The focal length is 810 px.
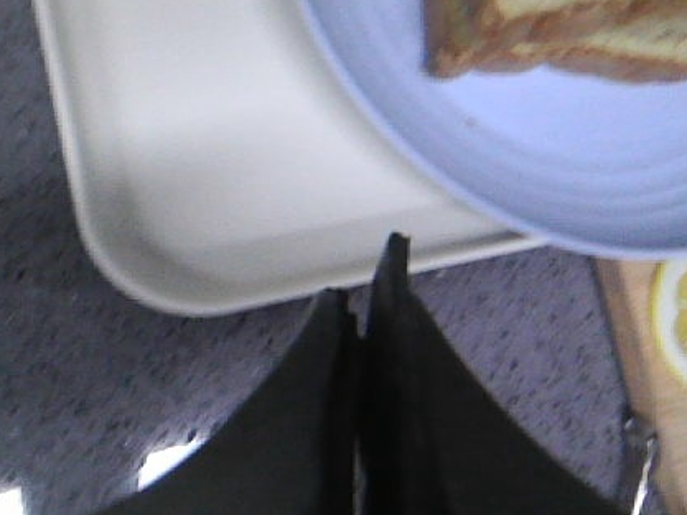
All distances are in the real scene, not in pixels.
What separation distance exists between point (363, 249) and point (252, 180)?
1.59 inches

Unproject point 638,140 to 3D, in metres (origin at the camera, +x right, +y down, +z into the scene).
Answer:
(0.105, -0.042, 0.283)

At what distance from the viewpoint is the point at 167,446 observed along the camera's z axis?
0.241 meters

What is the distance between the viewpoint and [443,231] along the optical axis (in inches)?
10.27

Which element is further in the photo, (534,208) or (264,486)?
(534,208)

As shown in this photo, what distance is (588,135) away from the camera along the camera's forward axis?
0.278m

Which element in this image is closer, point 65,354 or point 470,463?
point 470,463

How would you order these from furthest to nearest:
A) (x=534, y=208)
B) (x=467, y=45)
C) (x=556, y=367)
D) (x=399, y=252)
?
(x=556, y=367) > (x=534, y=208) > (x=467, y=45) > (x=399, y=252)

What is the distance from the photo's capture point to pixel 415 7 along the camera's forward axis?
264mm

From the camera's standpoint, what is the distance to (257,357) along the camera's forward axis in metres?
0.247

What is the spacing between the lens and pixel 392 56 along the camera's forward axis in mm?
262

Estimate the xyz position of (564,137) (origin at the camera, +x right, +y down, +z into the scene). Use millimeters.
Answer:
(77, -42, 276)

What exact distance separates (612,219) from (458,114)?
0.061m

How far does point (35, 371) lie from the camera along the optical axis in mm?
232

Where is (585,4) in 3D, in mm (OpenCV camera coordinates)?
(64, -67, 207)

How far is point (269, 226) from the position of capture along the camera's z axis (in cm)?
24.8

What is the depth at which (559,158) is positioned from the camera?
0.275m

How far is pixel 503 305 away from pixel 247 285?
86mm

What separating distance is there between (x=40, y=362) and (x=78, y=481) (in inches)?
1.34

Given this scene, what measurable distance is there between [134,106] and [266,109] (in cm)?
3.9

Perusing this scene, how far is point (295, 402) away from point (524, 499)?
0.029 m

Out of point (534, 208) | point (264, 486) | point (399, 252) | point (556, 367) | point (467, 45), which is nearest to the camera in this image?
point (264, 486)

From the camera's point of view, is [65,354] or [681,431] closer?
[65,354]
